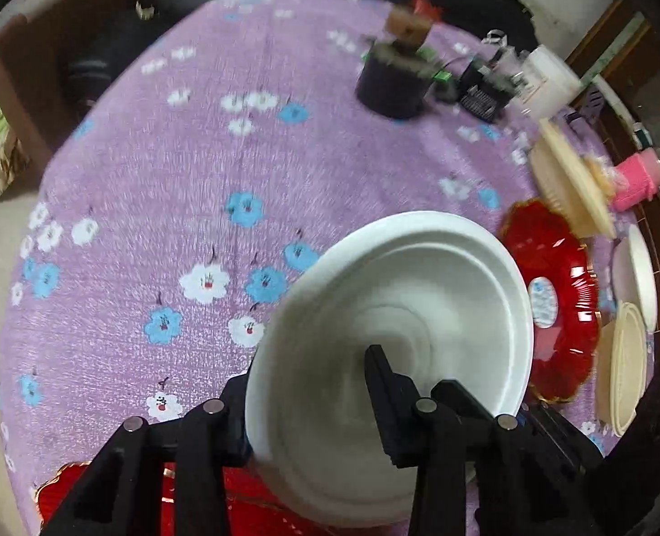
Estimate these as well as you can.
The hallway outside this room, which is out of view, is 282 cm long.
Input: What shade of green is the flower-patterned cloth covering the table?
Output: The flower-patterned cloth is not green; it is purple.
Input: Let me check the distance from point <214, 69> to the purple flowered tablecloth at pixel <139, 179>. Tell me briefly.
Output: Approximately 132 mm.
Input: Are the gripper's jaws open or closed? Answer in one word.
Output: Open
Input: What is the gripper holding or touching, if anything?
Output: a large white bowl
Input: Say the depth of the white bowl at pixel <411, 318>. Answer in a sentence.
Output: It's 128 mm away.
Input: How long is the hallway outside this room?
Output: 282 cm
Input: How far off is the purple flowered tablecloth at pixel <139, 179> from whoever took this picture? Tell me briefly.
Output: About 145 mm.
